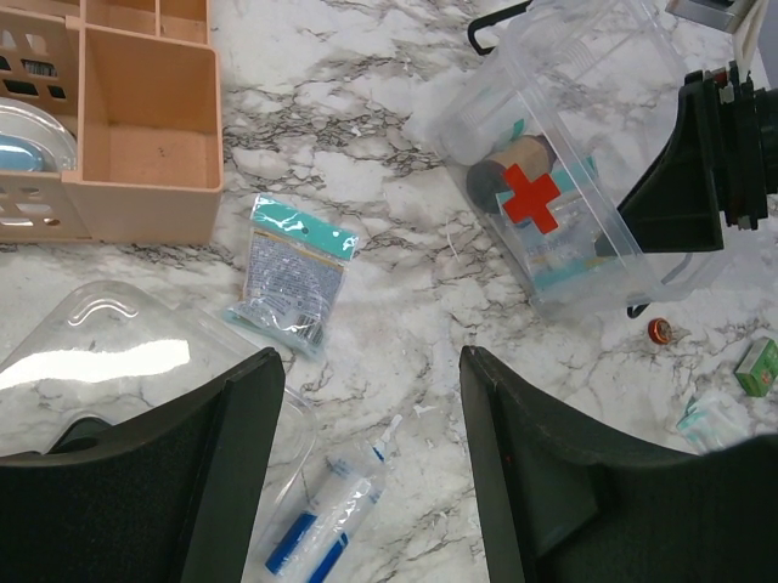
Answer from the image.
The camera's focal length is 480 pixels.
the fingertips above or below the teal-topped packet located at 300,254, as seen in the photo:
below
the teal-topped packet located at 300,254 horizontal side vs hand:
left
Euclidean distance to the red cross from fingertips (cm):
24.9
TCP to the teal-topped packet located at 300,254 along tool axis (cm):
15.0
